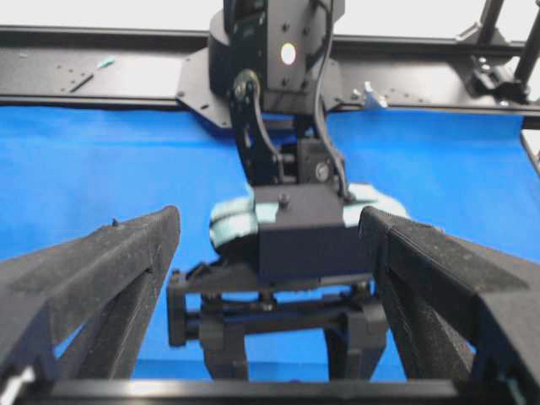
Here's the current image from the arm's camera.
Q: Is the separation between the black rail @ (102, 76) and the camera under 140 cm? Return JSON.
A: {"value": true}
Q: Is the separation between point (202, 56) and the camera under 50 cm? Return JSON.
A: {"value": false}
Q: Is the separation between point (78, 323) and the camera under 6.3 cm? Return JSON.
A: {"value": false}
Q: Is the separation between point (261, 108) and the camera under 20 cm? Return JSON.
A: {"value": false}
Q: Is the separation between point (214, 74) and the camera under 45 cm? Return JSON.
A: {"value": false}
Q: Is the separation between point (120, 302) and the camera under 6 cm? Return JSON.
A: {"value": false}
